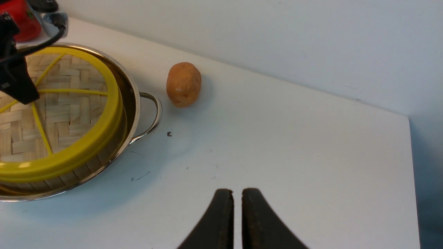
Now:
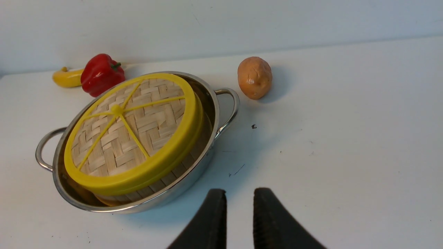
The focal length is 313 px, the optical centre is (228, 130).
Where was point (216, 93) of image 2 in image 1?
[140, 94]
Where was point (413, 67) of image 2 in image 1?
[316, 121]
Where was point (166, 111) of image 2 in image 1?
[83, 106]
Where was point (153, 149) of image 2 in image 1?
[59, 146]
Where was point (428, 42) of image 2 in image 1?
[335, 100]
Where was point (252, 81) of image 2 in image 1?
[180, 90]
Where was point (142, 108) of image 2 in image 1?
[57, 93]
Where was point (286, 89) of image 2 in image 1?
[209, 104]
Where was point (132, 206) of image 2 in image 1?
[22, 201]
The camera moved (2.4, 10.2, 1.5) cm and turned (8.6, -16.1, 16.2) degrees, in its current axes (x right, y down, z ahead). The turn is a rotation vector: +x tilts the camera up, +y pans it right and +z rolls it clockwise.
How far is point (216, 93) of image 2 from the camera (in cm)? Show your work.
In image 1: (140, 94)
Lens distortion: small
Corrected for the turn = (140, 94) rotated by (-8.6, 16.1, -16.2) degrees = (230, 154)
Disparity in y = 154 - 93 = 61 px
Pixels from centre = 154 - 130 = 24 px
Depth = (focal length * move down - pixels from centre * move ahead) / disparity = (313 * 10.2 - 24 * 1.5) / 61 = (3192.6 - 36) / 61 = 3156.6 / 61 = 51.7 cm
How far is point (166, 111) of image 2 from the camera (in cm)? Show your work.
In image 1: (83, 106)
Lens distortion: small
Corrected for the turn = (83, 106) rotated by (-8.6, 16.1, -16.2) degrees = (184, 179)
Disparity in y = 179 - 111 = 68 px
Pixels from centre = 179 - 130 = 49 px
Depth = (focal length * move down - pixels from centre * move ahead) / disparity = (313 * 10.2 - 49 * 1.5) / 68 = (3192.6 - 73.5) / 68 = 3119.1 / 68 = 45.9 cm
